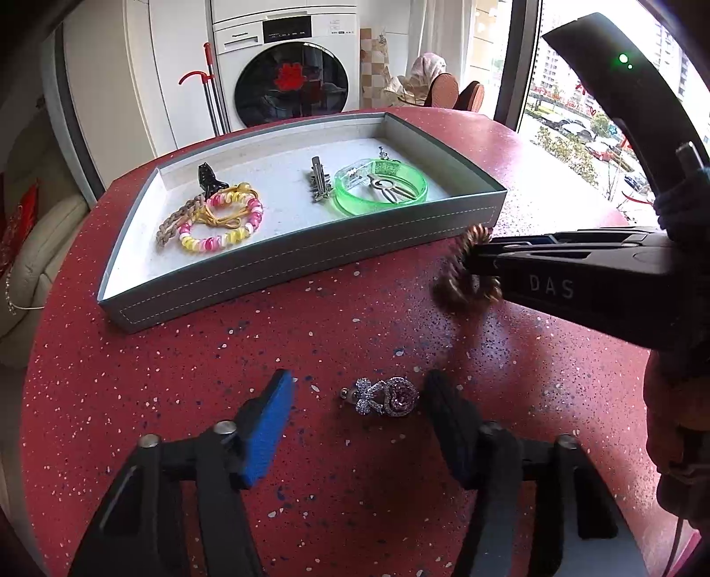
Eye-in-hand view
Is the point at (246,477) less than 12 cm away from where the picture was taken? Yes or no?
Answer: Yes.
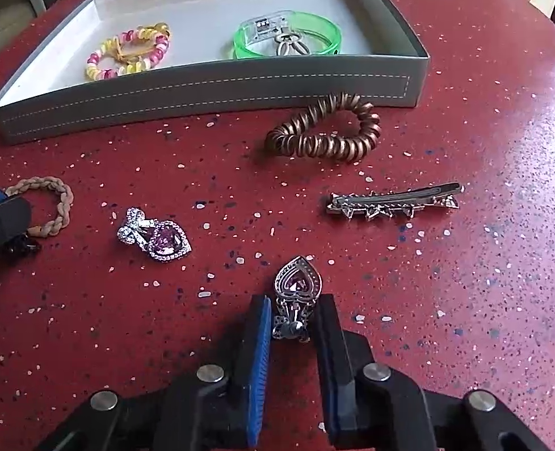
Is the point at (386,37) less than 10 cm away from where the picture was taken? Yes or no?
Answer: No.
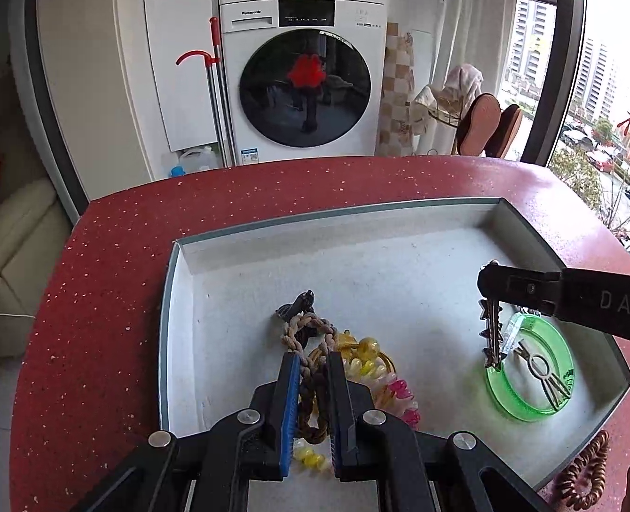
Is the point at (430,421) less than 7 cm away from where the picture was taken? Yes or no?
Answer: No.
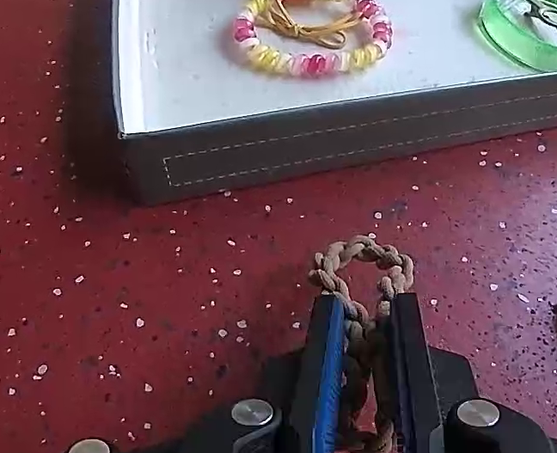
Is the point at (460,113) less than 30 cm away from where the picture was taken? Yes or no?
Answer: Yes.
